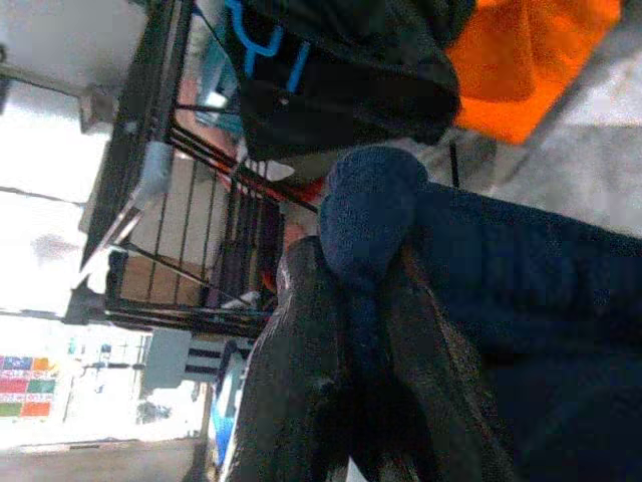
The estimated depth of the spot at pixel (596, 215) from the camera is 82 cm.
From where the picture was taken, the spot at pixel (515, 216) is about 12 cm away.
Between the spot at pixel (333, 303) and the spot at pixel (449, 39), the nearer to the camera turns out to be the spot at pixel (333, 303).
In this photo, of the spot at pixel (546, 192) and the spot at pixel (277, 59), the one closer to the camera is the spot at pixel (277, 59).
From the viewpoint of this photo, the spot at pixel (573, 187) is 87 cm away.
